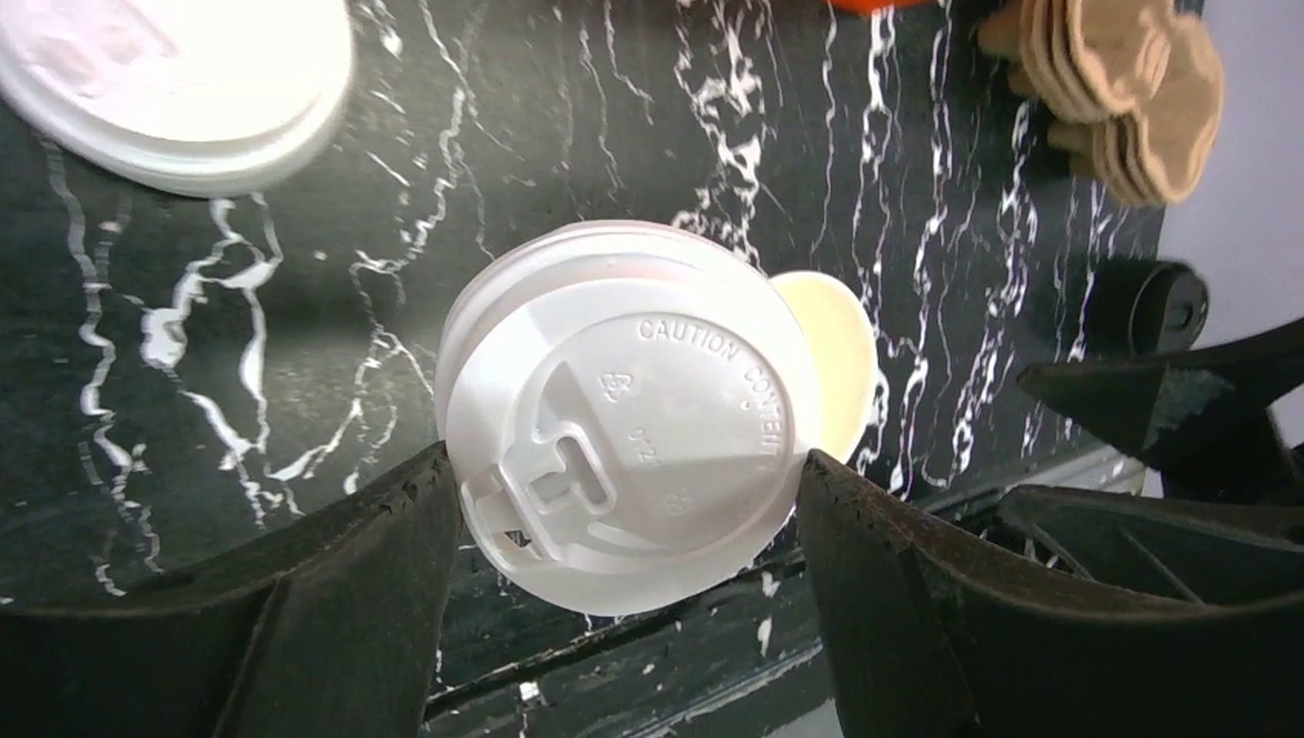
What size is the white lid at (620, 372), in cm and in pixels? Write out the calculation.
True size: about 8.5 cm
Edges: (582, 227), (681, 597)
Size in the image = sqrt((681 - 582)^2 + (597 - 227)^2) = 383 px
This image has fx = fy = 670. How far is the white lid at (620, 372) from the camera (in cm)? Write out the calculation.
Depth = focal length * true size / size in the image = 670 * 8.5 / 383 = 14.9 cm
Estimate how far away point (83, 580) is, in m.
0.228
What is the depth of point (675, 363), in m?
0.133
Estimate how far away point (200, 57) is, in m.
0.175
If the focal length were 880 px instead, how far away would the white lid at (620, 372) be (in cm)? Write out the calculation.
Depth = focal length * true size / size in the image = 880 * 8.5 / 383 = 19.5 cm
